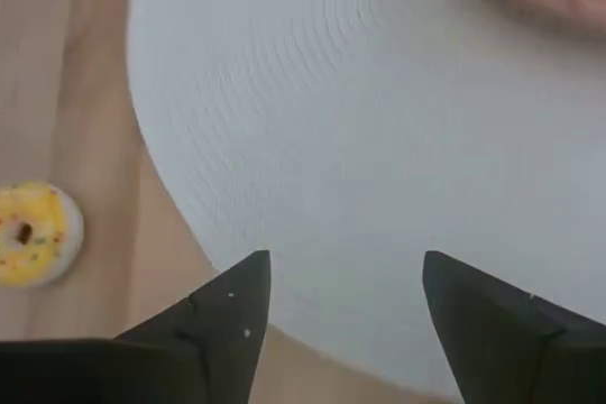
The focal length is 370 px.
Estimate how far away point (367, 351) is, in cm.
14.7
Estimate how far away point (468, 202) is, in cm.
15.6
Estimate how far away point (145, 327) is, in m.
0.062
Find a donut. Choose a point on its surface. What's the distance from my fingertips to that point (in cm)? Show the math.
Where the fingertips would meet: at (353, 268), depth ≈ 10.9 cm
Donut: at (24, 236), depth ≈ 16.3 cm
Ahead = object depth - fingertip depth = 16.3 - 10.9 = 5.4 cm
Right of the fingertips ≈ -14.3 cm
Down from the fingertips ≈ -0.5 cm
Distance = √(ahead² + right² + down²) = √(5.4² + (-14.3)² + (-0.5)²) = 15.3 cm
